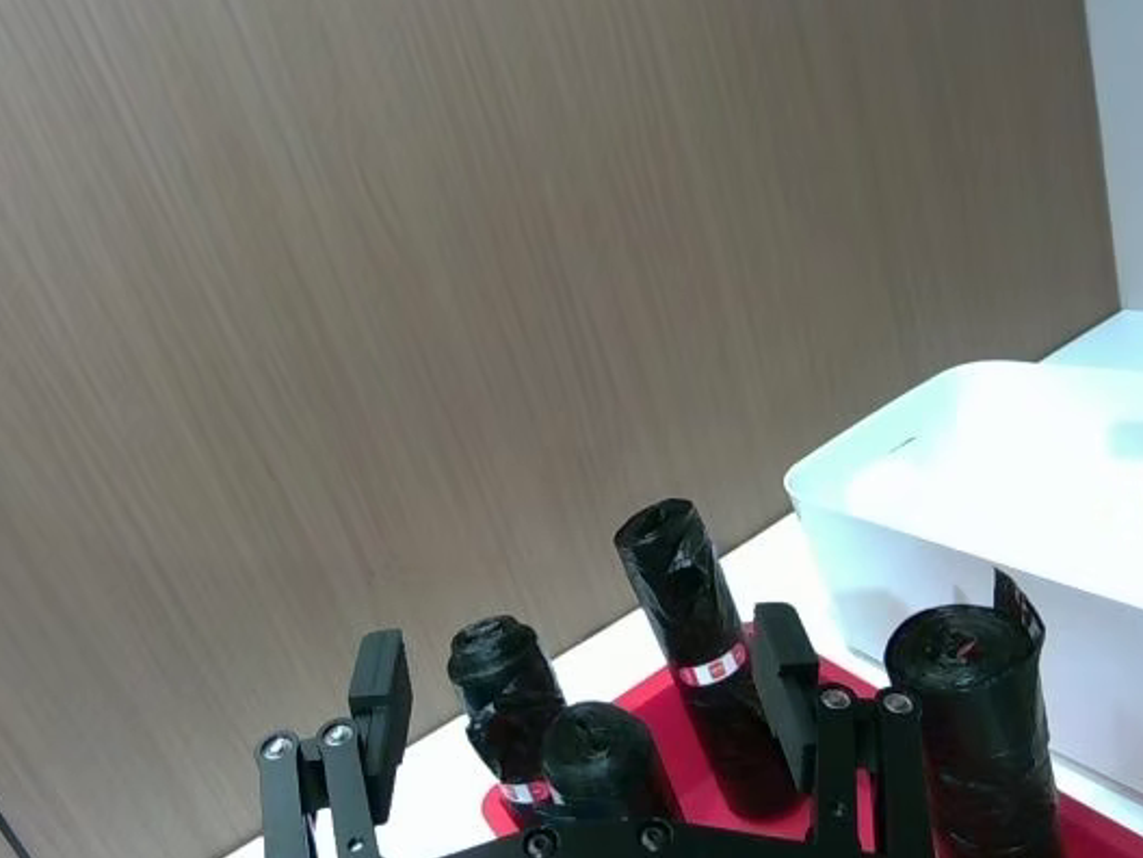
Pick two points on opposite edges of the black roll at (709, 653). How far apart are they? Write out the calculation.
Real size ≈ 16.3 cm
Opposite edges: (647, 507), (778, 812)
Apparent size = sqrt((778 - 647)^2 + (812 - 507)^2) = 332 px
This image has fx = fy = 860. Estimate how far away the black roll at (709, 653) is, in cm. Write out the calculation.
Depth = focal length * real size / apparent size = 860 * 16.3 / 332 = 42.2 cm
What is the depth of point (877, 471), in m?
0.55
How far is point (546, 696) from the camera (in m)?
0.37
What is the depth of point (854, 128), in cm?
67.0
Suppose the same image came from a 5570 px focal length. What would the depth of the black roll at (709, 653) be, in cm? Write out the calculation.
Depth = focal length * real size / apparent size = 5570 * 16.3 / 332 = 273.5 cm
